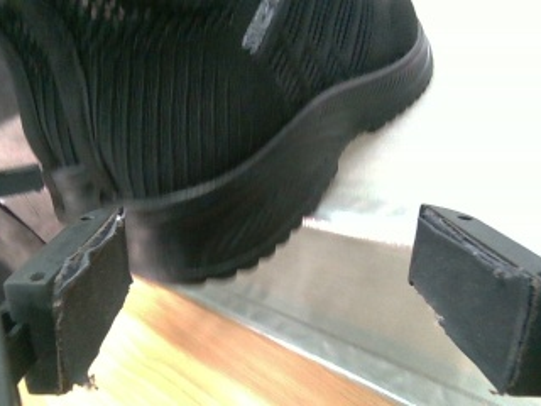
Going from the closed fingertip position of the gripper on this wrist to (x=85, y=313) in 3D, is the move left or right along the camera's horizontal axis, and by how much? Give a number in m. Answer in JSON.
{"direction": "left", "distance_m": 0.035}

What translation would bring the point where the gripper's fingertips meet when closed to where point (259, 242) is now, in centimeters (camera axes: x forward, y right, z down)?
(3.8, -0.3, 1.0)

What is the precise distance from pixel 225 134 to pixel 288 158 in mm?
30

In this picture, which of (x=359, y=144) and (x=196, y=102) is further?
(x=359, y=144)

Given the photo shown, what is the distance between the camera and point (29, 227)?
47.72 inches

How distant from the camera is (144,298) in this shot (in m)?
0.466

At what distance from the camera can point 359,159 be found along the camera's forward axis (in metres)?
0.201

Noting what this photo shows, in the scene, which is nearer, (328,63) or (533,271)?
(533,271)

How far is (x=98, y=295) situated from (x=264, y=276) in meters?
0.348

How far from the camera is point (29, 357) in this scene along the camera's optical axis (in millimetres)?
61

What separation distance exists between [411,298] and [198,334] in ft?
0.714

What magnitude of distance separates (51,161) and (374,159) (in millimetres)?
156

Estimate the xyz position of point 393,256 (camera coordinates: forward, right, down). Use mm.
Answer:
(374, 120, 53)

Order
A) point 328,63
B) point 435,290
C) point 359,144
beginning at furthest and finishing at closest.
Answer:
point 359,144 → point 328,63 → point 435,290

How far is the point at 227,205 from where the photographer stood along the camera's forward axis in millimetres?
142

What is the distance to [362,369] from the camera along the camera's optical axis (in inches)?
12.03

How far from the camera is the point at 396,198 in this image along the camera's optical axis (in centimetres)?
17.1

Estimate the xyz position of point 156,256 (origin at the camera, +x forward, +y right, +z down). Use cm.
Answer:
(14.7, -4.7, 2.2)

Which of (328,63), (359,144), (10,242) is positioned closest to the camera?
(328,63)

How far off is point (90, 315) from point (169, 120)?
0.081 metres

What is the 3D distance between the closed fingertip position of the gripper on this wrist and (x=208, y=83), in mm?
60

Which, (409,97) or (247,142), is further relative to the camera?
(409,97)

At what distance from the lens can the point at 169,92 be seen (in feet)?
0.431

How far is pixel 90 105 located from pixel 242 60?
0.196 ft

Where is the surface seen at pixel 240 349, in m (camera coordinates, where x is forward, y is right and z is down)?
(0.361, -0.030, 0.144)

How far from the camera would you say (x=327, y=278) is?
38.4cm

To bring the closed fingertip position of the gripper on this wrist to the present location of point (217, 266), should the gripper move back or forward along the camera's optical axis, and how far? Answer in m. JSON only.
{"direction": "forward", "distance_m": 0.033}
